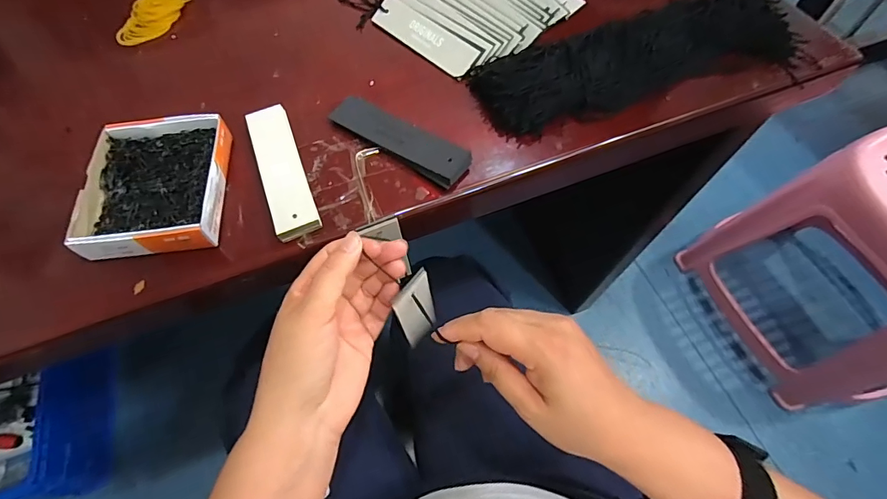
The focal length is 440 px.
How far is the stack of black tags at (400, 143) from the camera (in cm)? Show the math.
Edges: (334, 109), (465, 174)
Physical size ≈ 12.4 cm
Size in the image = √((465 - 334)² + (174 - 109)²) = 146 px
Depth = focal length · physical size / size in the image = 440 · 12.4 / 146 = 37.4 cm
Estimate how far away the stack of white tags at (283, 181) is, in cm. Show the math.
Edges: (259, 109), (300, 237)
Physical size ≈ 11.0 cm
Size in the image = √((300 - 259)² + (237 - 109)²) = 134 px
Depth = focal length · physical size / size in the image = 440 · 11.0 / 134 = 36.1 cm
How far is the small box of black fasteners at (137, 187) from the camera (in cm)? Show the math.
Edges: (76, 198), (224, 198)
Physical size ≈ 11.8 cm
Size in the image = 224 - 76 = 148 px
Depth = focal length · physical size / size in the image = 440 · 11.8 / 148 = 35.1 cm
